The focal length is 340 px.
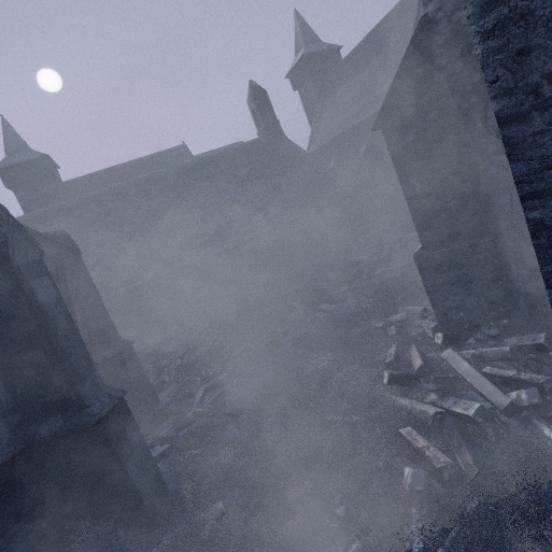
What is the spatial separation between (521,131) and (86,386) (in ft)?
19.7

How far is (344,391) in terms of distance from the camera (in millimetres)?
7003

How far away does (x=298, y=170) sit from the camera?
22.8m

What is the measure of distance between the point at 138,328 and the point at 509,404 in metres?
16.3

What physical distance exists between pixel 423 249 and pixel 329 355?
379 centimetres

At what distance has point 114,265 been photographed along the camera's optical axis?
18.3m

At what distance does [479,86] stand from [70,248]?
28.5 feet

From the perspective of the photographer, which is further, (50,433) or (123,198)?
(123,198)

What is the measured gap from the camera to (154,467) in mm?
5862

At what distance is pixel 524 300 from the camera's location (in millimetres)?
5891

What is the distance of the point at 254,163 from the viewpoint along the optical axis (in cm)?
2349

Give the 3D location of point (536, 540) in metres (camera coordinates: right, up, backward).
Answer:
(2.59, -2.62, -3.54)

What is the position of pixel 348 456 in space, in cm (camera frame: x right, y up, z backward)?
(111, -275, -544)

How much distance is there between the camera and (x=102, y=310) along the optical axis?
8.44m

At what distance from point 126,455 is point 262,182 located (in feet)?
62.3

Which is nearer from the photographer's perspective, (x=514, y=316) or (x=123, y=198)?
(x=514, y=316)

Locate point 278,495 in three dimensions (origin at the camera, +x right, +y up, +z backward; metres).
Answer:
(0.04, -3.01, -4.97)

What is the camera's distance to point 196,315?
18.6 meters

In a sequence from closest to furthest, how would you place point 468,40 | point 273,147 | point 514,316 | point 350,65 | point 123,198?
point 468,40, point 514,316, point 123,198, point 273,147, point 350,65

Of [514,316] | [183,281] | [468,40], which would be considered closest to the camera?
[468,40]

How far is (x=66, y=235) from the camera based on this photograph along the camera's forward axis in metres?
8.20

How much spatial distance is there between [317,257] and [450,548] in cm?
1660

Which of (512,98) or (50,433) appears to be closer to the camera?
(512,98)
